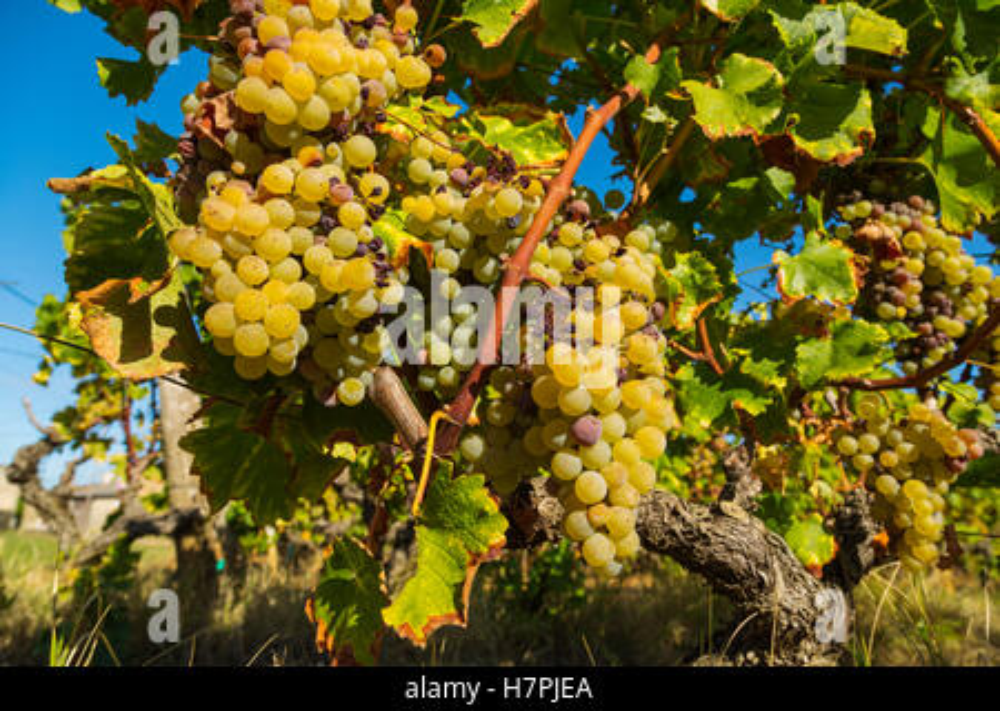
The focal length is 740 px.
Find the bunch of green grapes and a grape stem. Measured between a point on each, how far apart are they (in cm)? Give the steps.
Bunch of green grapes: pixel (585, 394), depth ≈ 36.9 cm
Grape stem: pixel (525, 256), depth ≈ 37.6 cm
Gap in the image plane ≈ 7.5 cm
Depth gap = 37.6 - 36.9 = 0.7 cm
Straight-line distance = √(gap in the image plane² + depth gap²) = √(7.5² + 0.7²) = 7.5 cm
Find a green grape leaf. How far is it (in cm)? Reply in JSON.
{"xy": [447, 556], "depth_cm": 37.1}
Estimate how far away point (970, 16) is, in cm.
49.7
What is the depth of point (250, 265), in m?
0.343
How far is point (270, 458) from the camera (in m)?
0.466
